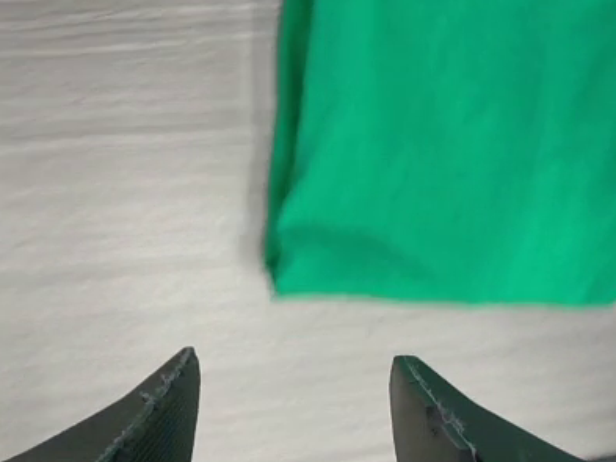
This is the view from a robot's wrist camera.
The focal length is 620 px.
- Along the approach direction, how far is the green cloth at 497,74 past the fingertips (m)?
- Around 0.175 metres.
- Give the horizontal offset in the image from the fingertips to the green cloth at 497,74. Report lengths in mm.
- Right 90 millimetres.
